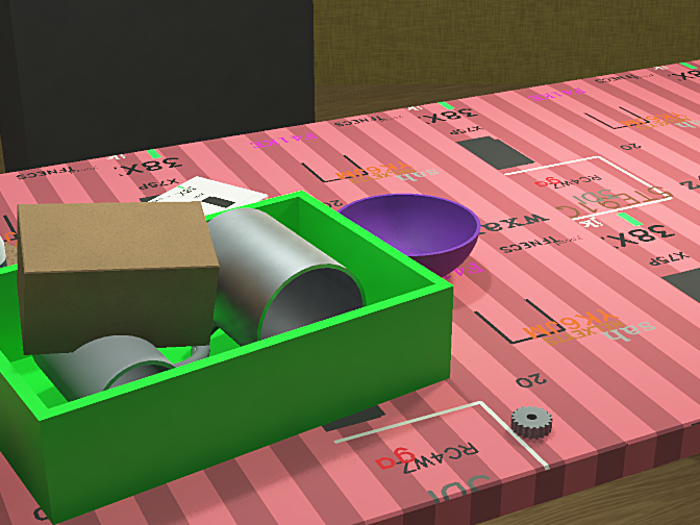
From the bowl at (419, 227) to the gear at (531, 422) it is 11.6 inches.
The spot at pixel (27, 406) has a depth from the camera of 28.8 inches.
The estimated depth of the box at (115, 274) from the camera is 31.0 inches.
